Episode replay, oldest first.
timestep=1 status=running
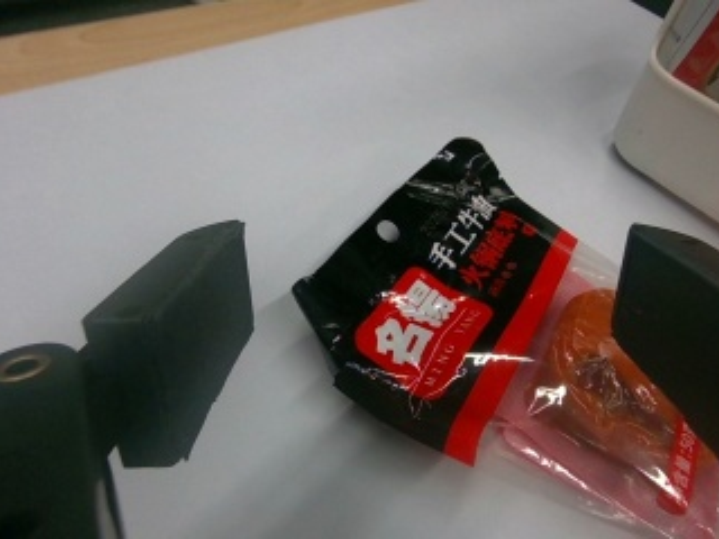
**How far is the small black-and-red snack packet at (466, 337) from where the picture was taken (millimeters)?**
146 millimetres

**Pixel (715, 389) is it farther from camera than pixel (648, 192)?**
No

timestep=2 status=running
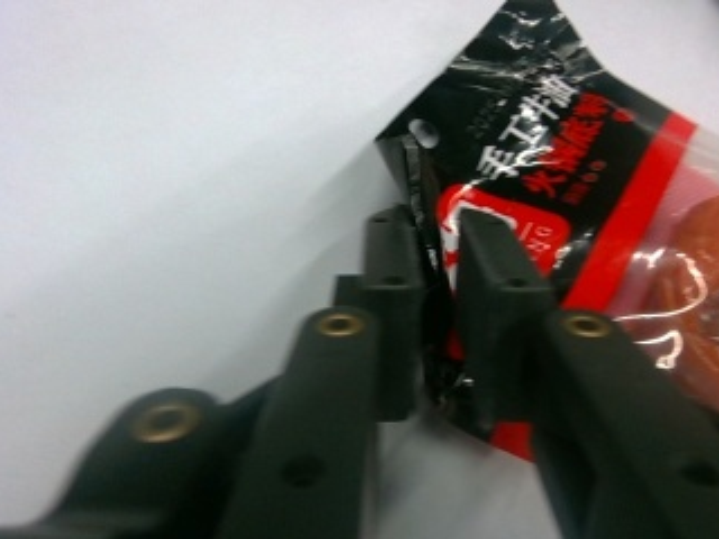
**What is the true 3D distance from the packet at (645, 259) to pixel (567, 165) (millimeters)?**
31 millimetres

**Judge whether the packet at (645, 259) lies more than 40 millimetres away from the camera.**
Yes

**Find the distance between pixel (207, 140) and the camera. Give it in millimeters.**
129 millimetres

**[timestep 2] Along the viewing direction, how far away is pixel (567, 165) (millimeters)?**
115 millimetres

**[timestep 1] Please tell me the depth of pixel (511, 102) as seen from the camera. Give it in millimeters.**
261 millimetres

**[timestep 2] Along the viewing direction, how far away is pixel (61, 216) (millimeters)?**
117 millimetres

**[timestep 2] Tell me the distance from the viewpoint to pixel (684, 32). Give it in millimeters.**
164 millimetres

